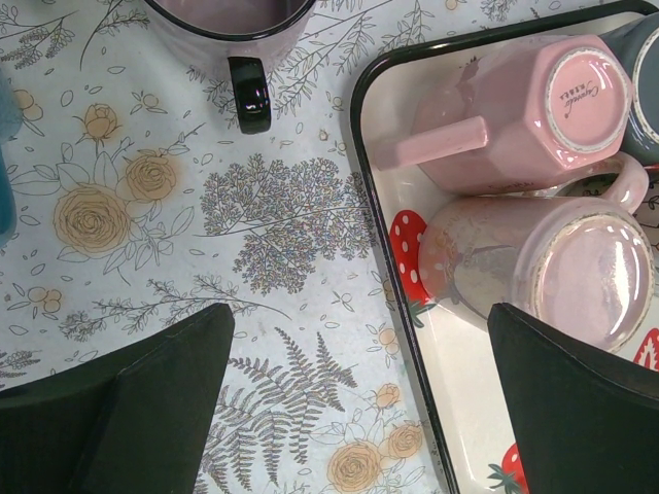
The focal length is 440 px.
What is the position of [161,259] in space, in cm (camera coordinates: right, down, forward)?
(-10.0, 0.8, 27.6)

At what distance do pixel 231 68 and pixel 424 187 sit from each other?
0.15m

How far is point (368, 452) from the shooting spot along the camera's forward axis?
0.32 metres

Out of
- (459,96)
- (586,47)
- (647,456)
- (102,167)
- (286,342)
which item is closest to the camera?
(647,456)

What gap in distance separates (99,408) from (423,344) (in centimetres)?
25.8

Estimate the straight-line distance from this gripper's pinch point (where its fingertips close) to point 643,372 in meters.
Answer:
0.08

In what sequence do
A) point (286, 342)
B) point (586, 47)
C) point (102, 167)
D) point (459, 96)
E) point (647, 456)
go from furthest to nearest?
point (286, 342) > point (102, 167) > point (459, 96) > point (586, 47) > point (647, 456)

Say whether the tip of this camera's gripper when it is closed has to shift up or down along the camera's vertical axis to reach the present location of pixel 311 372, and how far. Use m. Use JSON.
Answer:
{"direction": "down", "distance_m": 0.064}

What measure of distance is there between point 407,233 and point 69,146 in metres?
0.21

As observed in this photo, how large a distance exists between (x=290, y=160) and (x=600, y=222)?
0.18 metres

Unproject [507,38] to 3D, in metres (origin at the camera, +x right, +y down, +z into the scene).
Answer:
(0.120, -0.141, 0.289)

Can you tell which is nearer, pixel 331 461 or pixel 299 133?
pixel 299 133

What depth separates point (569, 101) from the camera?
0.19 metres

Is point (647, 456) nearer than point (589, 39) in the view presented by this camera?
Yes

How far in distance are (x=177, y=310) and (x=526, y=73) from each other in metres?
0.23

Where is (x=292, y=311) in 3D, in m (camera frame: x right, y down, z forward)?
(-0.023, 0.042, 0.294)

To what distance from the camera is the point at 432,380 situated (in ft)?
1.03

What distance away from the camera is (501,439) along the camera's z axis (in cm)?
33.3

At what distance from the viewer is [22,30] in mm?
251

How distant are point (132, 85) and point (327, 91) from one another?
0.11 meters

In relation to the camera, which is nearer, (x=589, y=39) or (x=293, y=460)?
(x=589, y=39)

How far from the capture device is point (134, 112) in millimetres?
265

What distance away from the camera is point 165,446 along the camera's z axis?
0.10 m

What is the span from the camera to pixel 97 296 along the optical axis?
0.27 metres

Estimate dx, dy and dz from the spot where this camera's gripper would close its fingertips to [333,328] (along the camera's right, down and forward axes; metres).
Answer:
(-0.009, 0.035, 0.152)

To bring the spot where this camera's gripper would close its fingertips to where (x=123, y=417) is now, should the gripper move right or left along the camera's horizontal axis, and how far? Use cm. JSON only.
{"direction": "left", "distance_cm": 5.0}

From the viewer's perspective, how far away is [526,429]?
0.366ft
